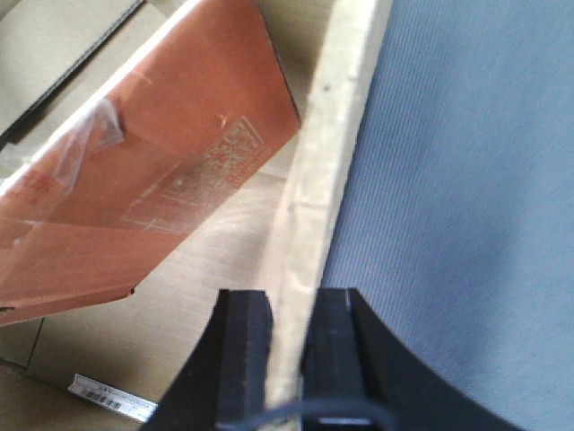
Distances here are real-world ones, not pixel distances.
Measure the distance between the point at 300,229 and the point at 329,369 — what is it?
0.091ft

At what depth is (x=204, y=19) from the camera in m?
0.133

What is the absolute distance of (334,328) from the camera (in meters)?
0.098

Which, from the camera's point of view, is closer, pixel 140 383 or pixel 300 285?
pixel 300 285

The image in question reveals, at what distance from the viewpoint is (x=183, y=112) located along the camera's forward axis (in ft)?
0.514

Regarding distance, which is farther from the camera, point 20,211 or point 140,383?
point 140,383

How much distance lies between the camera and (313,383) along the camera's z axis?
0.085 metres

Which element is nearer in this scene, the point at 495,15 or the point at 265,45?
the point at 265,45

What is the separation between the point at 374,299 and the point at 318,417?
19.9 centimetres

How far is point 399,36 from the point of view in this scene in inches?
11.78

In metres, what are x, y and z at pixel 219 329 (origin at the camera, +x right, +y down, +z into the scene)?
(-0.015, 0.028, 0.098)

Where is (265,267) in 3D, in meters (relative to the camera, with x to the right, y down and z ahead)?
(-0.014, 0.042, 0.281)

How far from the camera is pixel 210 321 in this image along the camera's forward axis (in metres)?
0.102

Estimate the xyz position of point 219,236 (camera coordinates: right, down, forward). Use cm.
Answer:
(-4.3, 2.3, 28.1)

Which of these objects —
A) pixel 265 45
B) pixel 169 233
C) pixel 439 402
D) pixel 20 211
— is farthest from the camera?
pixel 169 233

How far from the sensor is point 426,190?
0.273 metres

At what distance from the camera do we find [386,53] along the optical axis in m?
0.302

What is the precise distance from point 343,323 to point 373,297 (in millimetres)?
175

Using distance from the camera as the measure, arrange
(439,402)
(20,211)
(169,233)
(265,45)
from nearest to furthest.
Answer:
(439,402)
(20,211)
(265,45)
(169,233)

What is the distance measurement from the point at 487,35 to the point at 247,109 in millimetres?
183

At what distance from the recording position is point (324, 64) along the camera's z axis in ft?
0.278

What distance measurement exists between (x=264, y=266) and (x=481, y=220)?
0.134 m

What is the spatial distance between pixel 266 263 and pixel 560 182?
0.595ft
